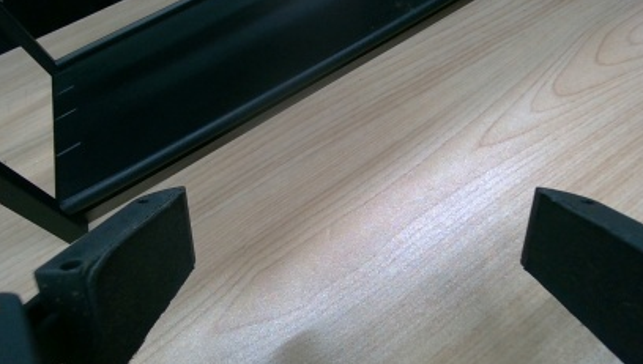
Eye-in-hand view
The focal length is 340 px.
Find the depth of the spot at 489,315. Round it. 12 centimeters
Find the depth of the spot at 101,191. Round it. 18 centimeters
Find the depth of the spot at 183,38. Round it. 29 centimeters
